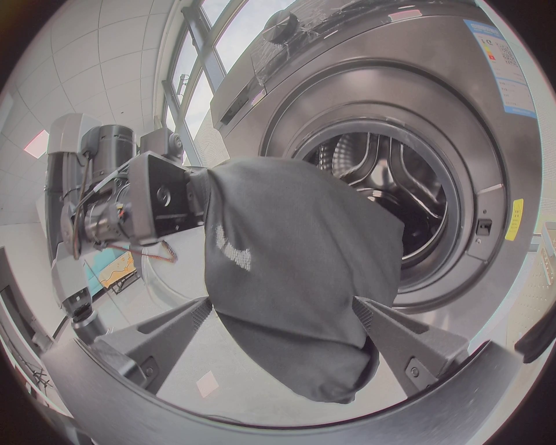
* **pixel [312, 215] depth estimate:** 102 mm.
* **pixel [223, 230] depth (from camera):** 92 mm.
* **farther from viewpoint pixel [407, 263] vs pixel [356, 98]:** Pixel [407, 263].
* **3D distance between pixel [223, 230] and pixel [304, 89]:** 226 mm.
* **which nearer pixel [304, 89] vs pixel [215, 104]:** Pixel [304, 89].
* **pixel [334, 94] camera depth:** 156 mm.
* **estimated 3D distance, pixel [312, 215] to pixel [356, 98]:** 173 mm.
